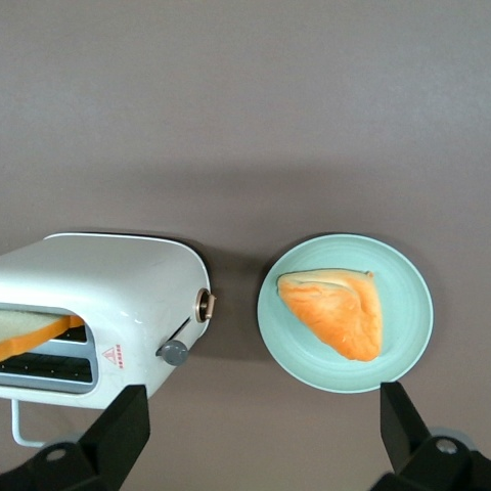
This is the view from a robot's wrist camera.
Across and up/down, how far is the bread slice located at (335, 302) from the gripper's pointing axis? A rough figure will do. 54 millimetres right and 41 millimetres down.
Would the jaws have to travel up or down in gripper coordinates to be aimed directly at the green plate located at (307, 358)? Down.
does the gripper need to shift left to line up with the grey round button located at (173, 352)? Yes
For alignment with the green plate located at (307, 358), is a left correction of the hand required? No
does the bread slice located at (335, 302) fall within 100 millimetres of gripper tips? No
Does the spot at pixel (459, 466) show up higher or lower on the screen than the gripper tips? Lower.
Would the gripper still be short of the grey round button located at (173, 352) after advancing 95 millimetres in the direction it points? Yes
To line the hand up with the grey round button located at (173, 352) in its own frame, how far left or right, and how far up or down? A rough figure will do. 98 millimetres left and 66 millimetres down.
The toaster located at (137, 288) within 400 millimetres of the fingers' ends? Yes
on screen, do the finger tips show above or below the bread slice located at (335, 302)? Below.
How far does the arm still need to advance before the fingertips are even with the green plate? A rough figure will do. Approx. 323 millimetres.
